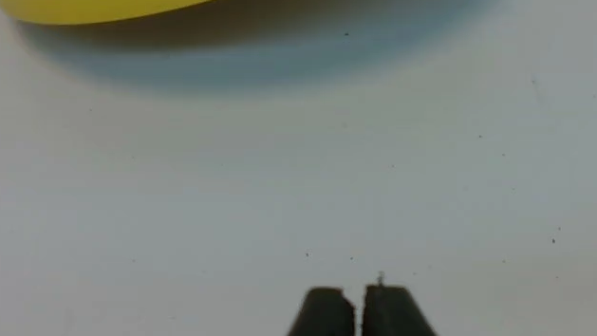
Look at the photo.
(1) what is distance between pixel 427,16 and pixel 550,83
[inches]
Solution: about 3 inches
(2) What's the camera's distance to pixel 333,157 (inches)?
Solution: about 13 inches
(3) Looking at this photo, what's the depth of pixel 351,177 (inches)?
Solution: about 12 inches
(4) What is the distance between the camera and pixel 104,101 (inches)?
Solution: about 14 inches
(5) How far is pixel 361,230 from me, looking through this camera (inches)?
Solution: about 12 inches
